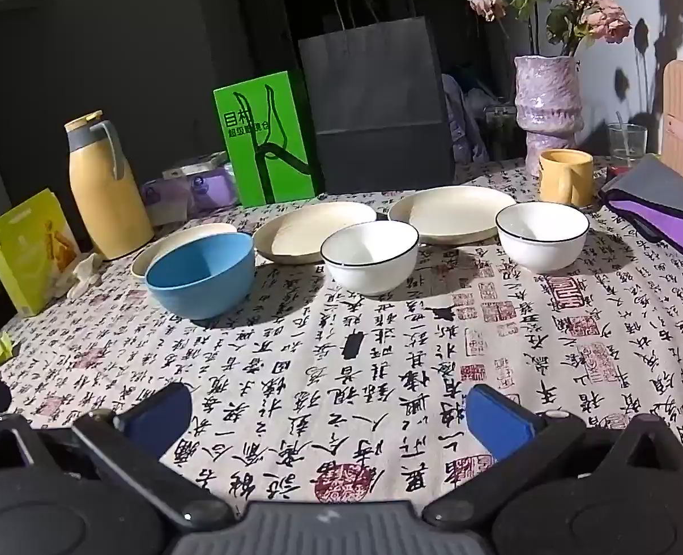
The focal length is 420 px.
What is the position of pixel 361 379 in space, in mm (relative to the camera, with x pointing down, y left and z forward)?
(94, -19, 382)

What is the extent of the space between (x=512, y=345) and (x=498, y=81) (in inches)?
116.69

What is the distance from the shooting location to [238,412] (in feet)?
1.220

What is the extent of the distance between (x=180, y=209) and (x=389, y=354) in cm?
71.8

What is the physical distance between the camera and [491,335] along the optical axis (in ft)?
1.304

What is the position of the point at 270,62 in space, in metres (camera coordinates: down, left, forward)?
(-2.294, 0.736, 4.036)

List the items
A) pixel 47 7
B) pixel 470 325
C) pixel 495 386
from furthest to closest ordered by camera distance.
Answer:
pixel 47 7, pixel 470 325, pixel 495 386

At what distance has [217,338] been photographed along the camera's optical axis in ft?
1.596

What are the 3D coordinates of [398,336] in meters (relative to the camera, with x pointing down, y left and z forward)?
(0.060, -0.059, 0.429)

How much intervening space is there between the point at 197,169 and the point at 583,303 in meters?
0.828

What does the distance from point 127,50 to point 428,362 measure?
11.227ft

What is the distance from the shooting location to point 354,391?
37.2cm

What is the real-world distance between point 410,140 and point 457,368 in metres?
0.526

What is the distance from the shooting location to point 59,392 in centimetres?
43.9

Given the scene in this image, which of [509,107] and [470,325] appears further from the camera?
[509,107]

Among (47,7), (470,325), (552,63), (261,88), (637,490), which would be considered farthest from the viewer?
(47,7)

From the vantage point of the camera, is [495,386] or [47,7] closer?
[495,386]

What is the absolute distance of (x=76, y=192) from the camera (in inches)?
29.91

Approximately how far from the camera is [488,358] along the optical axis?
372mm

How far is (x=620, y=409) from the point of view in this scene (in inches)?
10.96

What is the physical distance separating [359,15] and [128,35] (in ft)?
8.672

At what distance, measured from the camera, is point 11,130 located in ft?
8.435
